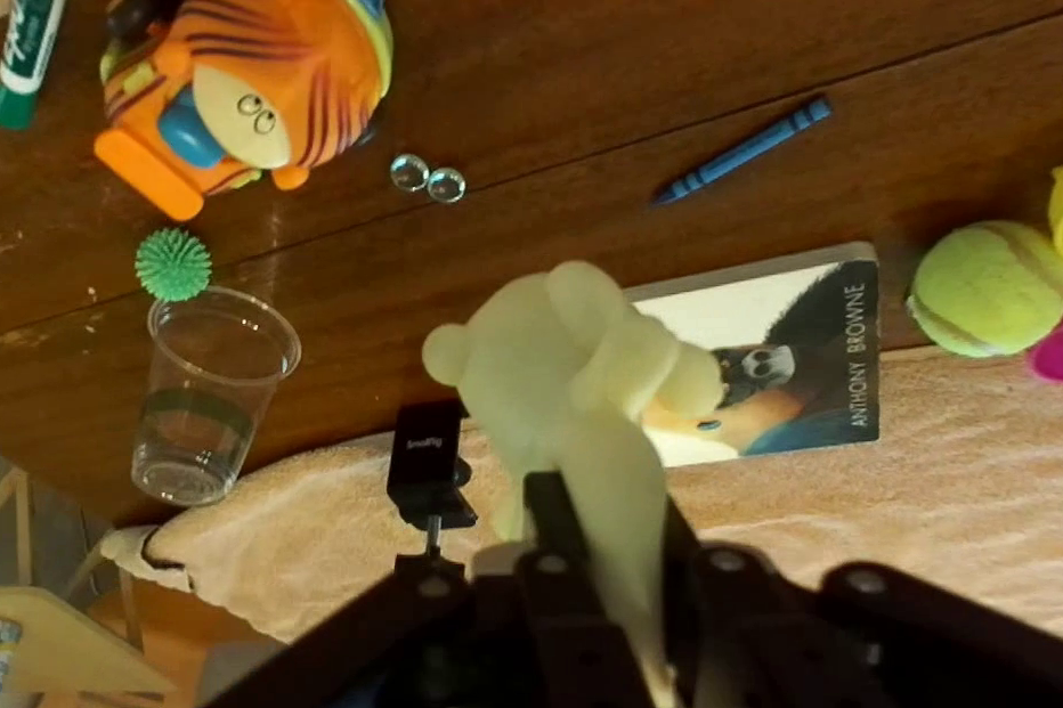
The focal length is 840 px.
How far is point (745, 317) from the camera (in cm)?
44.4
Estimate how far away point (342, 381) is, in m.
0.555
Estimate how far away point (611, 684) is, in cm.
9.3
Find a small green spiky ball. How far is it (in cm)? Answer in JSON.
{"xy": [172, 263], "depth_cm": 43.9}
